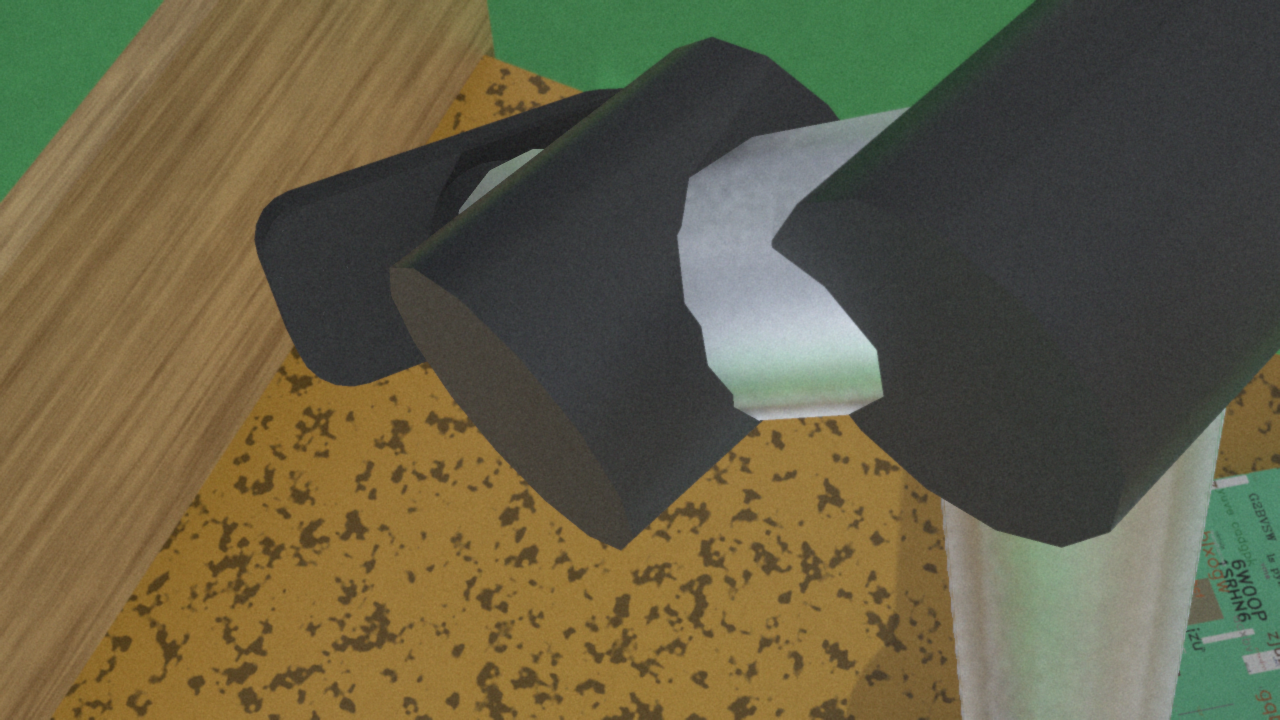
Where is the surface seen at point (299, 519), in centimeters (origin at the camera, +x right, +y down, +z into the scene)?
(-17.4, 8.1, 67.4)

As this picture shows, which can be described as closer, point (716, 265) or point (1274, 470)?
point (716, 265)

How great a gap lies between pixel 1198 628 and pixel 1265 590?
0.041 meters

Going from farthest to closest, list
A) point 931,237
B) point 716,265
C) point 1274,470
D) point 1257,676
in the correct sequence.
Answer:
point 1274,470
point 1257,676
point 716,265
point 931,237

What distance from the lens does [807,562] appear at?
664 millimetres

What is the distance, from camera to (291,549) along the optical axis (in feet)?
2.187

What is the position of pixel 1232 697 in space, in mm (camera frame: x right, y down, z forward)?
(277, 158, 616)

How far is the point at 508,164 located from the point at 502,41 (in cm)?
171.4

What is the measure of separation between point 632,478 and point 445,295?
4.6 centimetres

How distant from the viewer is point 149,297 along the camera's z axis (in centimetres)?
56.8

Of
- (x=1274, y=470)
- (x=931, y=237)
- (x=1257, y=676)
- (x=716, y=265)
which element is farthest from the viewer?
(x=1274, y=470)

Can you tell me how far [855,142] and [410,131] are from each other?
0.561 metres

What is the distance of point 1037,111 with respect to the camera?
0.195m

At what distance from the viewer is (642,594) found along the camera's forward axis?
65.6 centimetres

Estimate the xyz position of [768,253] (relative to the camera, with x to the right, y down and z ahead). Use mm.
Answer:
(22, -18, 224)

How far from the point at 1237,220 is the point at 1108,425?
0.122 ft

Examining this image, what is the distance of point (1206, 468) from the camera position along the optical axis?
0.243 meters

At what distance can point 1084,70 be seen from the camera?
0.198 metres

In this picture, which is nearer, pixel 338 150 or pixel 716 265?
pixel 716 265

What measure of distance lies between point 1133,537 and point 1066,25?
9.8 centimetres

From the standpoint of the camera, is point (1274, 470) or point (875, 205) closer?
point (875, 205)

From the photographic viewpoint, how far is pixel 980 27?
1.981m

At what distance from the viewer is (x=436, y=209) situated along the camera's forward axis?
0.374m
